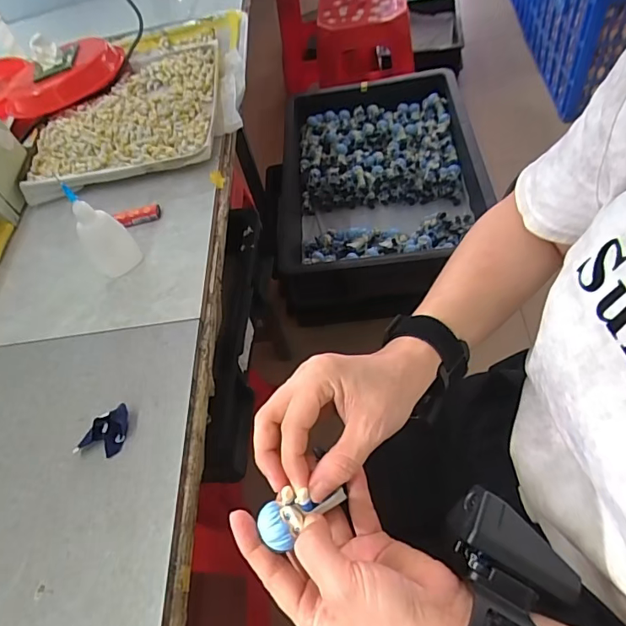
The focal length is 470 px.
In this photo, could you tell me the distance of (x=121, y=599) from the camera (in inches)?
12.21

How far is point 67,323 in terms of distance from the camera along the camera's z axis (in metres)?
0.460

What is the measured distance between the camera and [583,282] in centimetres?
27.8

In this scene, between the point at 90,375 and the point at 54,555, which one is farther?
the point at 90,375

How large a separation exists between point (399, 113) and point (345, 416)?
3.307 feet

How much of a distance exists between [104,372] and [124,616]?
0.633 ft

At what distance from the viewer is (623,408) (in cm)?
25.0

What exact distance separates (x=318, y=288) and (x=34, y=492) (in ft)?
1.933

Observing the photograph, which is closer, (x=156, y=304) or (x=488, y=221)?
(x=488, y=221)

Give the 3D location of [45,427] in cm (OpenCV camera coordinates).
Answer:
(-22.2, 9.5, 39.4)

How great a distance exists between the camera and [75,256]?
0.506 meters

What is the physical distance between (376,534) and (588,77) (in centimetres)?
168.0

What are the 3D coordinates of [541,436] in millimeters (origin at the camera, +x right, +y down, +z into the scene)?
(169, 92, 351)

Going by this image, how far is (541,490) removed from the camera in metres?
0.324

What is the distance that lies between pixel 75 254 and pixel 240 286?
0.757 feet

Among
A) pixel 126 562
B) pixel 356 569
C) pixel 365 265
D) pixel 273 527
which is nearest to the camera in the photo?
pixel 356 569

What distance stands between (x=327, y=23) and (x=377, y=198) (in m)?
0.671

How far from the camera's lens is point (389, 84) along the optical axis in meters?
1.126

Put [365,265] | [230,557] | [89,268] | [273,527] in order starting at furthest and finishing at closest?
[365,265] → [230,557] → [89,268] → [273,527]

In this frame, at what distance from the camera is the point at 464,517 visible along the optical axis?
26.4cm

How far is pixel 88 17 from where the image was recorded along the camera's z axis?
3.306ft

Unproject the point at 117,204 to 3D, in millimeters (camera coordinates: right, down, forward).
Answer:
(-223, -124, 540)
